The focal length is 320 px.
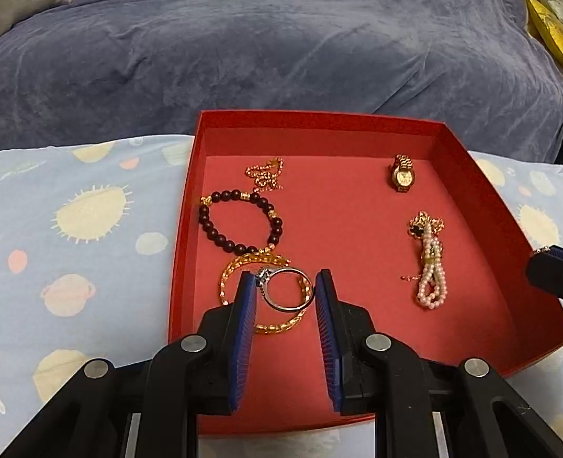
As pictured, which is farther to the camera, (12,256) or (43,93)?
(43,93)

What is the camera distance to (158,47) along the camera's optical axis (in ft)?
1.911

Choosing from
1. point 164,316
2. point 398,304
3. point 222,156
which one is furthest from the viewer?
point 222,156

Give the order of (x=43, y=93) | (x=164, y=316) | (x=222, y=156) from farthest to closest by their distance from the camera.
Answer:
(x=43, y=93), (x=222, y=156), (x=164, y=316)

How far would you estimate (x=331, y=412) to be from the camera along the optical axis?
16.1cm

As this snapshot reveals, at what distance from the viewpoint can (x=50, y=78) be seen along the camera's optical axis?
560 mm

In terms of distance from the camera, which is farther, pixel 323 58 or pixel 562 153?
pixel 562 153

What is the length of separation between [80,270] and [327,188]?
21.1 centimetres

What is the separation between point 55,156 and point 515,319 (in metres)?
0.440

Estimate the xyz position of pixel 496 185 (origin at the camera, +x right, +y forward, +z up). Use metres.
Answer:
(0.253, 0.318, 0.047)

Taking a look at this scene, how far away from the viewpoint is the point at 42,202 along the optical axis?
0.229 m

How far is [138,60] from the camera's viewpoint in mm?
588

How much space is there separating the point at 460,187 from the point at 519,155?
0.813 meters

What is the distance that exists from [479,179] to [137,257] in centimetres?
28.2

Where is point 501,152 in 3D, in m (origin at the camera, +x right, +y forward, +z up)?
(0.662, 0.794, 0.218)

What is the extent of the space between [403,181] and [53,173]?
0.331 metres

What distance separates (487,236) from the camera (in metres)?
0.237

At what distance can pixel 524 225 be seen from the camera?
27.9 cm

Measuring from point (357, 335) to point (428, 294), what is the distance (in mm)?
151

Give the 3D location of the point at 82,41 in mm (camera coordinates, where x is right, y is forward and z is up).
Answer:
(-461, 548, 416)

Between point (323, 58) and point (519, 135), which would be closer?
point (323, 58)

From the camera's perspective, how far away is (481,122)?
745 millimetres

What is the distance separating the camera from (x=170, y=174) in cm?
27.1
